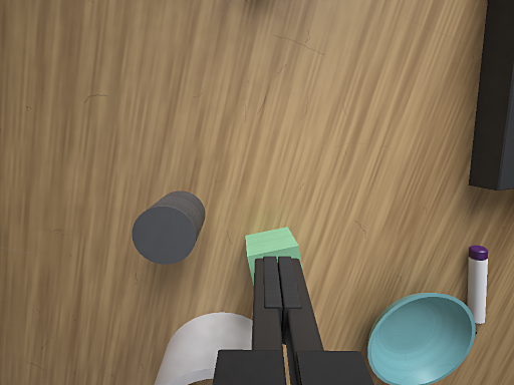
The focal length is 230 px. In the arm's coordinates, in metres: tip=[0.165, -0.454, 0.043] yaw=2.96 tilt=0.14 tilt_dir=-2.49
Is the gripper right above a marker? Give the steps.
Marker: at (477, 283)
Where the gripper would land: (273, 261)
Error right in the picture ≈ 0.173 m
Error up in the picture ≈ -0.039 m
Picture right, in the arm's axes = (cos(yaw), sin(yaw)) = (cos(2.96), sin(2.96)) = (-0.984, 0.181)
Picture up, in the arm's axes = (-sin(yaw), cos(yaw)) = (-0.181, -0.984)
Move = error right × picture right + error up × picture up = 0.173 × (-0.984, 0.181) + (-0.039) × (-0.181, -0.984) = (-0.163, 0.070) m
Target = tip + move = (0.165, -0.454) + (-0.163, 0.070) = (0.002, -0.384) m
Distance to move = √((-0.163)² + 0.070²) = 0.177 m
Lined up (within 0.02 m)? 0.177 ≥ 0.02, so no
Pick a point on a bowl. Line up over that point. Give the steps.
Bowl: at (421, 339)
Where the gripper would land: (273, 261)
Error right in the picture ≈ 0.139 m
Error up in the picture ≈ -0.098 m
Picture right, in the arm's axes = (cos(yaw), sin(yaw)) = (cos(2.96), sin(2.96)) = (-0.984, 0.181)
Picture up, in the arm's axes = (-sin(yaw), cos(yaw)) = (-0.181, -0.984)
Move = error right × picture right + error up × picture up = 0.139 × (-0.984, 0.181) + (-0.098) × (-0.181, -0.984) = (-0.119, 0.122) m
Target = tip + move = (0.165, -0.454) + (-0.119, 0.122) = (0.046, -0.332) m
Distance to move = √((-0.119)² + 0.122²) = 0.170 m
Lined up before the move (within 0.02 m)? 0.170 ≥ 0.02, so no
